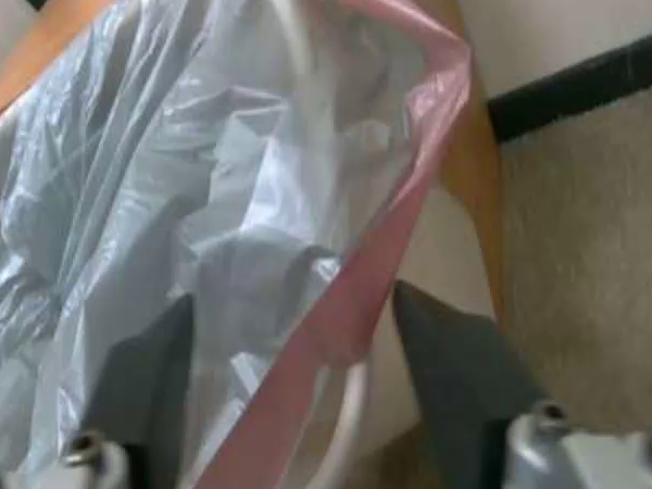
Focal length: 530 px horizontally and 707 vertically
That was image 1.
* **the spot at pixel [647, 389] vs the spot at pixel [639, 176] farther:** spot at pixel [639, 176]
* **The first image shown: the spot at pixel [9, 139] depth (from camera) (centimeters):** 19.1
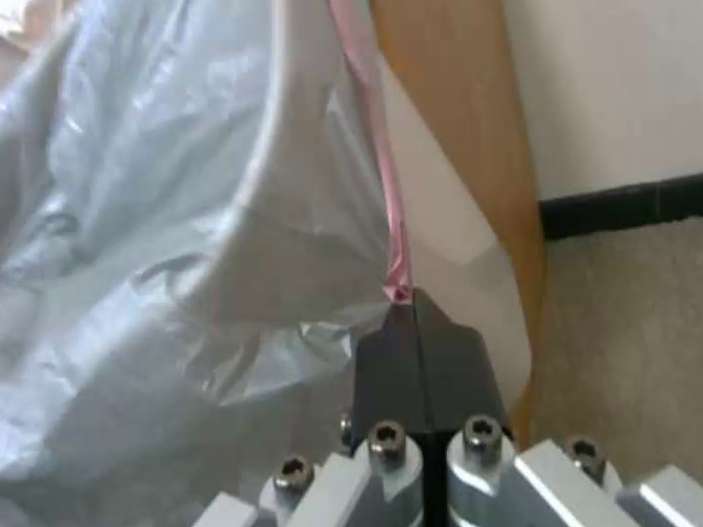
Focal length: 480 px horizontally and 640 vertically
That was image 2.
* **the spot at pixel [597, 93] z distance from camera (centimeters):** 60.8
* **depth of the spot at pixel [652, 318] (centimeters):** 57.1
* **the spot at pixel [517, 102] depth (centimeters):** 63.2
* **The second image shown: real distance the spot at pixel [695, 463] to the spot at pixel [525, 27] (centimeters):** 42.2
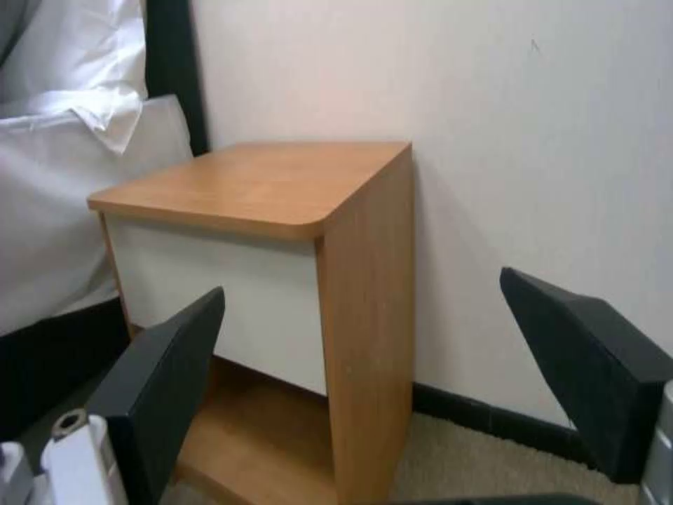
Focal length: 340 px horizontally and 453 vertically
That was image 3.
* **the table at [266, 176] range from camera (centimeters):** 48.8
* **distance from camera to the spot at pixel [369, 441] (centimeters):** 50.5
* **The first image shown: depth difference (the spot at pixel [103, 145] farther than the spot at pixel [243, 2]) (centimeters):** 2.8
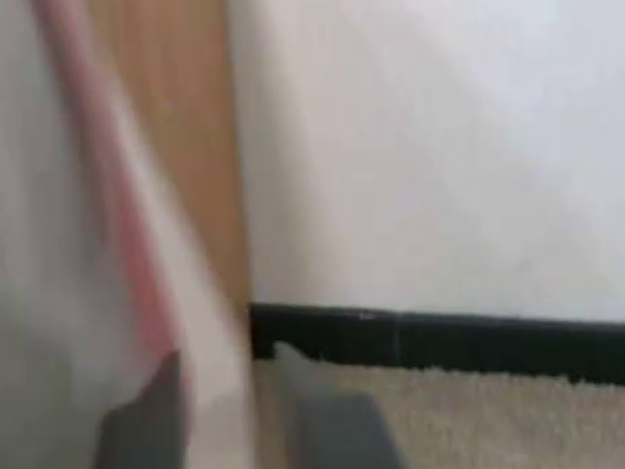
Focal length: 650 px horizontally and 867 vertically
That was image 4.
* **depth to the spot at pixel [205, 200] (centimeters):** 55.6
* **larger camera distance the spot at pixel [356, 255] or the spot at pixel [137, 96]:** spot at pixel [356, 255]
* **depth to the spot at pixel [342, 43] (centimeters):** 61.3
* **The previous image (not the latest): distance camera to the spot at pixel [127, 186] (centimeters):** 51.3
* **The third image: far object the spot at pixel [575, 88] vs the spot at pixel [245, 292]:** spot at pixel [575, 88]
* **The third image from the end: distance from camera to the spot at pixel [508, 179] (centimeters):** 56.9
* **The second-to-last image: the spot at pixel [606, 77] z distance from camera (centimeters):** 45.4
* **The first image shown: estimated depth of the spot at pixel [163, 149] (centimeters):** 15.2
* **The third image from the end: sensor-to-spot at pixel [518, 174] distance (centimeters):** 60.8
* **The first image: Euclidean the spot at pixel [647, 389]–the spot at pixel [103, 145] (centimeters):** 51.8
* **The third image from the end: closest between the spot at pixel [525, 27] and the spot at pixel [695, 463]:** spot at pixel [695, 463]
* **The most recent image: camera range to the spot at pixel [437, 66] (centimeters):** 61.1
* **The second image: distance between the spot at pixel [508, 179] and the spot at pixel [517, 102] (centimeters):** 11.2
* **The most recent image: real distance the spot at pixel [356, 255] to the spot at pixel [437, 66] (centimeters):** 16.1
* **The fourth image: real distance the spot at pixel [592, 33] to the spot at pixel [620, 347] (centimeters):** 23.3
